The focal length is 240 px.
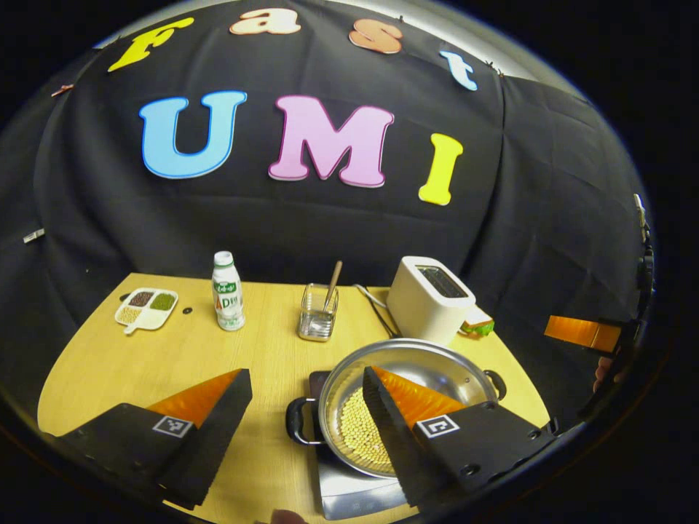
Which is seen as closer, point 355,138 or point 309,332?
point 309,332

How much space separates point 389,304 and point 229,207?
547 mm

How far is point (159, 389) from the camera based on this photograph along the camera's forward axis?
252 millimetres

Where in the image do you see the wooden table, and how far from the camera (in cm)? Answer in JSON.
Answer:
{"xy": [132, 364], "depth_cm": 26.8}

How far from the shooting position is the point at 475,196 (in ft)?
2.582

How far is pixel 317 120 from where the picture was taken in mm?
529

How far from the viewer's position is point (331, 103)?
1.684ft

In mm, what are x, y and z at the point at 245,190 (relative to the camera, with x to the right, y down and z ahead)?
(-282, -231, 572)

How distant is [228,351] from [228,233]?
0.395m

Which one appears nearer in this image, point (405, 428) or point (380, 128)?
point (405, 428)

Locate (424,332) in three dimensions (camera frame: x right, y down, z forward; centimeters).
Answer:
(16.4, 16.5, 45.3)

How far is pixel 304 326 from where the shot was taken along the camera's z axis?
476 mm

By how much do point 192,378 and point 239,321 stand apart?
0.614 feet

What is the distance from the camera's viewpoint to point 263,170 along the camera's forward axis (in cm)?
55.9

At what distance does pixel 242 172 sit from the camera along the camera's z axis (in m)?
0.546

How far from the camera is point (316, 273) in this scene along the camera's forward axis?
2.465ft

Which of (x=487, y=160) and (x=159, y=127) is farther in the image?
(x=487, y=160)

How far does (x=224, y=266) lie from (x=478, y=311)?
25.32 inches

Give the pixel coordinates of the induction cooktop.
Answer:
(351, 495)
